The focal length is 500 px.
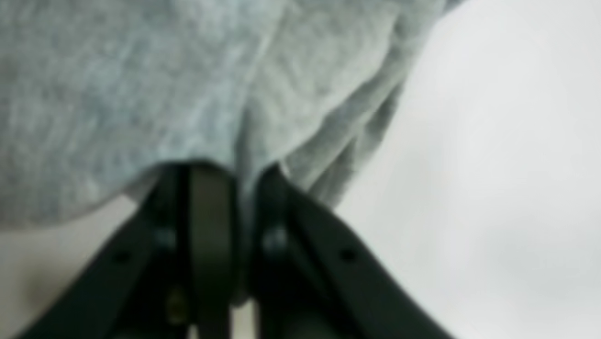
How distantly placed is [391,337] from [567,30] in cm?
17.7

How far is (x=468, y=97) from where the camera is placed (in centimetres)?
19.4

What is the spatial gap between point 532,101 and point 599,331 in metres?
0.09

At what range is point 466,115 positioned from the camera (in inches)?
7.61

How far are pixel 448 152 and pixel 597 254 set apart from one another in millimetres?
65

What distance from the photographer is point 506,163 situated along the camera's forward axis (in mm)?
193

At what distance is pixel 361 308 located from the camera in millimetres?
68

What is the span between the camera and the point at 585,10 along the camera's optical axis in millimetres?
203

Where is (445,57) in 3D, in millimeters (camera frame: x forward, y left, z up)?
(194, -51, 40)

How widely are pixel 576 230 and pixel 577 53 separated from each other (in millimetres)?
64

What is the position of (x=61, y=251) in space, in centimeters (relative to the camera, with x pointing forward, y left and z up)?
(14.6, 7.4, -2.5)

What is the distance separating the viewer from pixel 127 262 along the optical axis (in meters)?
0.08

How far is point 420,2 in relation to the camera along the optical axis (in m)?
0.14

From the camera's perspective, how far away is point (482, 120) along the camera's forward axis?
0.636 ft

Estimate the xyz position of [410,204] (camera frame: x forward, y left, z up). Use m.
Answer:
(0.187, -0.039, -0.013)

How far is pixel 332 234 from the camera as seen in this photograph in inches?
3.38
